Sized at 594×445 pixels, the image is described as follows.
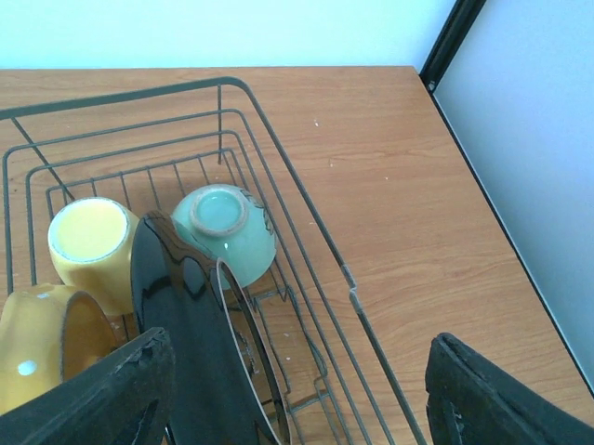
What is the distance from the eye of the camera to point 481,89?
566 mm

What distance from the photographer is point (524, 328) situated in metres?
0.410

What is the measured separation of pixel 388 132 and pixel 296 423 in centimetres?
40.7

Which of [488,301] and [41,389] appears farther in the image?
[488,301]

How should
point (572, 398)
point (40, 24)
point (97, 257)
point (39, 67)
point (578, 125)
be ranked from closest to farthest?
point (97, 257) → point (572, 398) → point (578, 125) → point (40, 24) → point (39, 67)

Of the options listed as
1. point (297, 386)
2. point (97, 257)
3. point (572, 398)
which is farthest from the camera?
point (572, 398)

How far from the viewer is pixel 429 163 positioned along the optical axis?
524mm

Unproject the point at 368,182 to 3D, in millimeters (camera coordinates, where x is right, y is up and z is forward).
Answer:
(96, 54, 488)

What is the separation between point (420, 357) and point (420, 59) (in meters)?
0.515

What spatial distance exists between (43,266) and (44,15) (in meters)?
0.332

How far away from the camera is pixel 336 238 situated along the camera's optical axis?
0.437 m

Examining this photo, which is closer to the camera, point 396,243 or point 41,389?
point 41,389

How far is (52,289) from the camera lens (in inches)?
8.36

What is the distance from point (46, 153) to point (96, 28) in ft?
0.621

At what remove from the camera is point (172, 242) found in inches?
8.44

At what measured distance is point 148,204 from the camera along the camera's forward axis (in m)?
0.425

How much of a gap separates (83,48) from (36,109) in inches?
9.38

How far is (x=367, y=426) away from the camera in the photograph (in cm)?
33.7

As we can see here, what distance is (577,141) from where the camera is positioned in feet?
1.409

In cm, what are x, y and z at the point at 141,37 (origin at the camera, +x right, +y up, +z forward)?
(-22.1, 26.3, 51.1)

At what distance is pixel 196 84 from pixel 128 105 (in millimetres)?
181

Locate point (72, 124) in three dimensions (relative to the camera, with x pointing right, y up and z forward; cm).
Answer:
(-29.4, 12.7, 47.0)

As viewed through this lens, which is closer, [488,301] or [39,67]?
[488,301]
